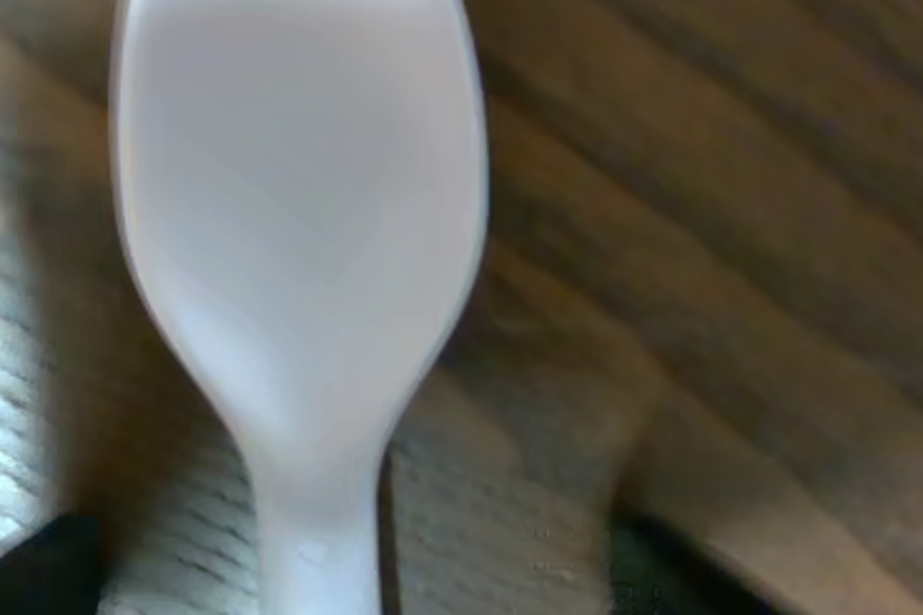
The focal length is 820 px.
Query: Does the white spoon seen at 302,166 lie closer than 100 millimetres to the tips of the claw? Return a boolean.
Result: True
